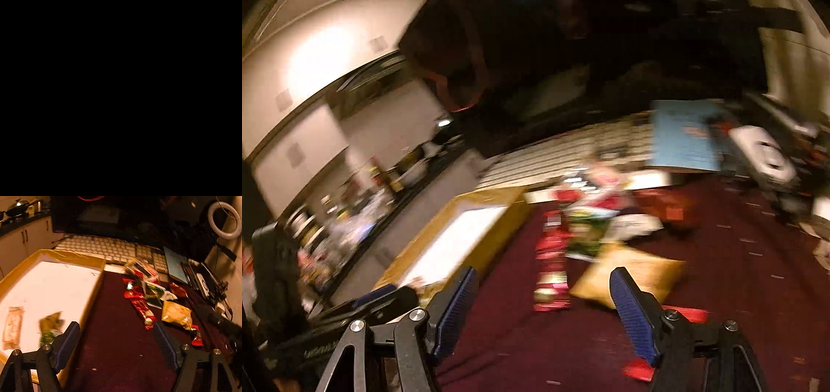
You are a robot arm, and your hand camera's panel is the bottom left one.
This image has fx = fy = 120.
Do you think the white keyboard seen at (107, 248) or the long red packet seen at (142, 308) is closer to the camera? The long red packet
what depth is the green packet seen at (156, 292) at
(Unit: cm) 27.6 centimetres
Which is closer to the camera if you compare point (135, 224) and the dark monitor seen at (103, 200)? The dark monitor seen at (103, 200)
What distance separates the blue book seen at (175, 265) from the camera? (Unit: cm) 39.5 centimetres
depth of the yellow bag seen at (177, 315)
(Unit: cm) 23.3 centimetres
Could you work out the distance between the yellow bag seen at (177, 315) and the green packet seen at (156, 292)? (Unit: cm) 7.6 centimetres
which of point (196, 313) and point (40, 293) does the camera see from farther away Point (196, 313)
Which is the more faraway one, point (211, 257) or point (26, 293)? Point (211, 257)
